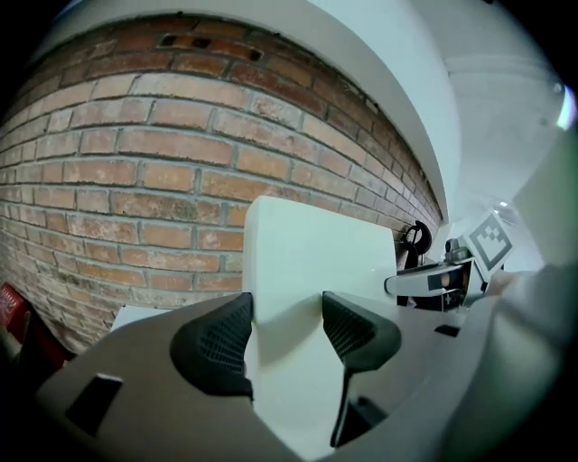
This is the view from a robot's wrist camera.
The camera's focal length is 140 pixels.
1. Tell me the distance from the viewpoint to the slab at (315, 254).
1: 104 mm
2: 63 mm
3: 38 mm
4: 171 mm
1
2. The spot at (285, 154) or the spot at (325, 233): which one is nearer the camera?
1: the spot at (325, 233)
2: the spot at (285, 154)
1
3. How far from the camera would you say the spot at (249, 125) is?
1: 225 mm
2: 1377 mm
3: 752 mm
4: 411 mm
1
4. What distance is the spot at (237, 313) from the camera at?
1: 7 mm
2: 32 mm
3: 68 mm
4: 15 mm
3
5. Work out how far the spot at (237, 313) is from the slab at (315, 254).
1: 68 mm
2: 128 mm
1
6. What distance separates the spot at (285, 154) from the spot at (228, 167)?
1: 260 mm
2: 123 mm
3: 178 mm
2
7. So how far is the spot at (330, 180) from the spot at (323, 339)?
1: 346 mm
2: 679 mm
1
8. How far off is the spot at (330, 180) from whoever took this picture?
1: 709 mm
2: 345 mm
2
